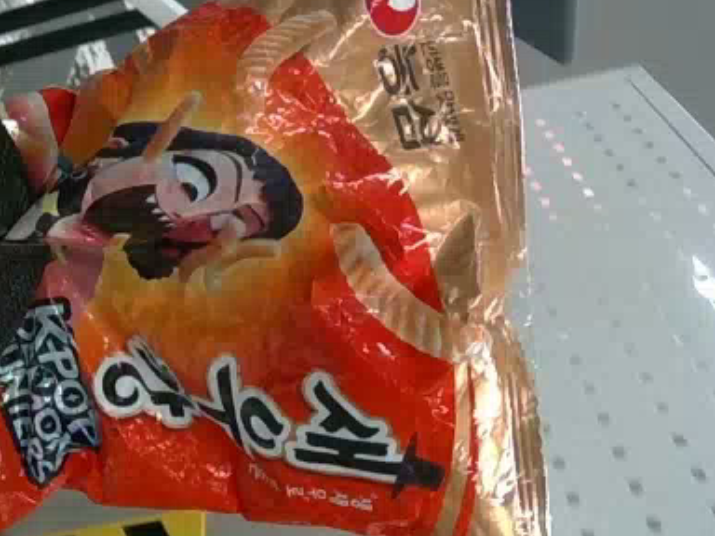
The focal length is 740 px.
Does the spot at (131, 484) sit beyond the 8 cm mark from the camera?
yes
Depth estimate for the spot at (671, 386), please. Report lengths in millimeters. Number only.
337
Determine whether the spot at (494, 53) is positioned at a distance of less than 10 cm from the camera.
no
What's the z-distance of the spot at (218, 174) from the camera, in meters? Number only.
0.155
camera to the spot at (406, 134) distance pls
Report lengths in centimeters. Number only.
15.7
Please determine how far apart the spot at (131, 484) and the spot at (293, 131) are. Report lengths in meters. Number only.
0.088
